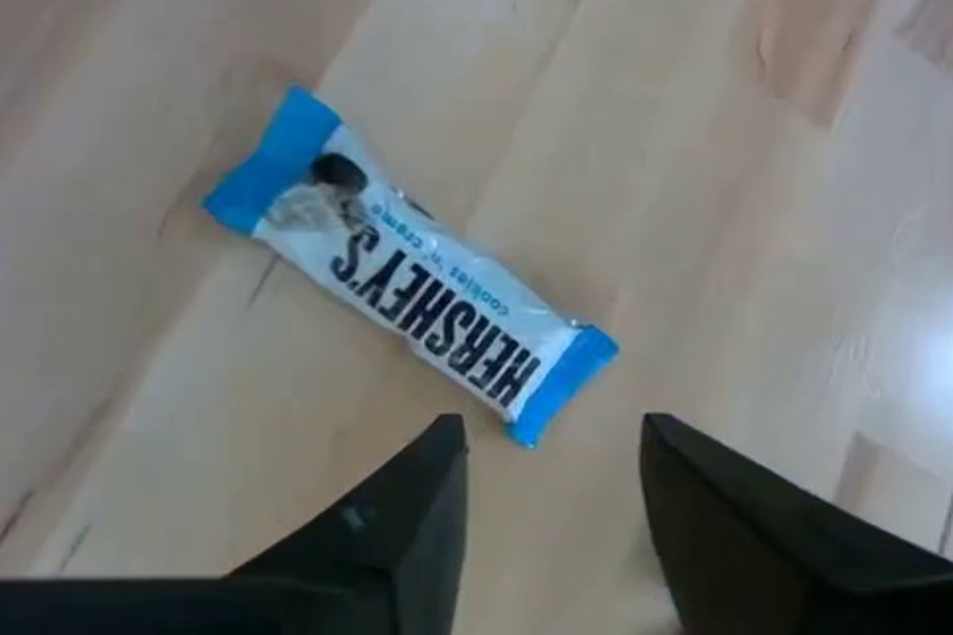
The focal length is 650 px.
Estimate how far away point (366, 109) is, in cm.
15.3
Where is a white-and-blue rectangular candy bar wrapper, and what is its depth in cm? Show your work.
Position in the image: (308, 198)
Opposite edges: (255, 150), (574, 393)
Apparent span = √((574 − 255)² + (393 − 150)²) = 401 px
True span ≈ 8.9 cm
Distance = focal length × true span ÷ apparent span = 650 × 8.9 ÷ 401 = 14.4 cm
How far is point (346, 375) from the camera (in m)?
0.146
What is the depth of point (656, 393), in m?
0.171
